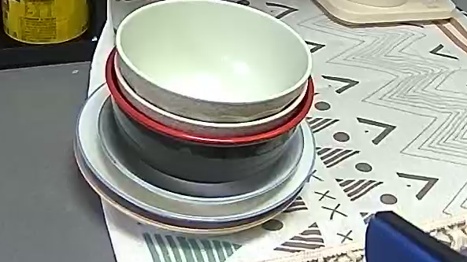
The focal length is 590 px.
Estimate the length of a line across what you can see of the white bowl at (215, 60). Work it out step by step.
Actual size ≈ 15.0 cm
Edges: (117, 50), (309, 70)
Size in pixels = √((309 − 117)² + (70 − 50)²) = 193 px
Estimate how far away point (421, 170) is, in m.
0.539
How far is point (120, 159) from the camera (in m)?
0.448
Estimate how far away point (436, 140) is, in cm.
58.0
